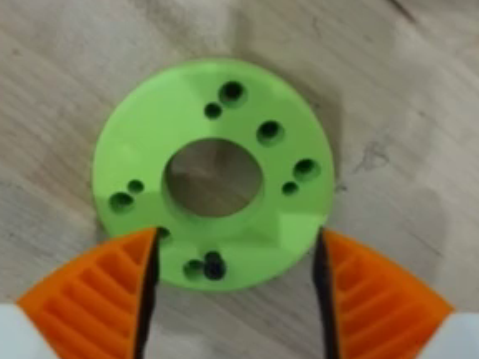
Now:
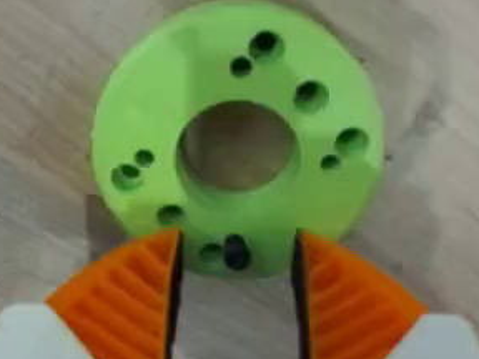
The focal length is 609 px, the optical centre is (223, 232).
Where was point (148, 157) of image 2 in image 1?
[139, 185]
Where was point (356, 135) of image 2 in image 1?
[311, 166]
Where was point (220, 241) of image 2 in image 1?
[201, 257]
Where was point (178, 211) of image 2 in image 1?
[163, 229]
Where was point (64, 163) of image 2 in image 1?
[69, 190]
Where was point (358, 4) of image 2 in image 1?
[312, 61]
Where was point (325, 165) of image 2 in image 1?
[286, 191]
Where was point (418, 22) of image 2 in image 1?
[362, 76]
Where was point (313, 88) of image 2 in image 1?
[273, 128]
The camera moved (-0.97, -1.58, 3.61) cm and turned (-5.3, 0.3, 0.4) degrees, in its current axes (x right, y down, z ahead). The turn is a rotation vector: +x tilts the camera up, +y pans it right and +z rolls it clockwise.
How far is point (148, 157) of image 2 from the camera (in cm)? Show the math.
In image 1: (139, 185)
Lens distortion: small
With the camera's turn undone = (139, 185) rotated by (5.3, -0.3, -0.4) degrees = (134, 128)
Shift in y = 128 - 157 = -29 px
Pixels from centre = 128 - 232 = -104 px
Depth = (focal length × move down - pixels from centre × move ahead) / shift = (609 × (-1.58) - (-104) × 3.61) / (-29) = (-962.22 - (-375.44)) / (-29) = -586.78 / (-29) = 20.2 cm
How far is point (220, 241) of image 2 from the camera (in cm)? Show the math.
In image 1: (201, 257)
Lens distortion: small
With the camera's turn undone = (201, 257) rotated by (5.3, -0.3, -0.4) degrees = (198, 201)
Shift in y = 201 - 241 = -40 px
Pixels from centre = 201 - 232 = -31 px
Depth = (focal length × move down - pixels from centre × move ahead) / shift = (609 × (-1.58) - (-31) × 3.61) / (-40) = (-962.22 - (-111.91)) / (-40) = -850.31 / (-40) = 21.3 cm
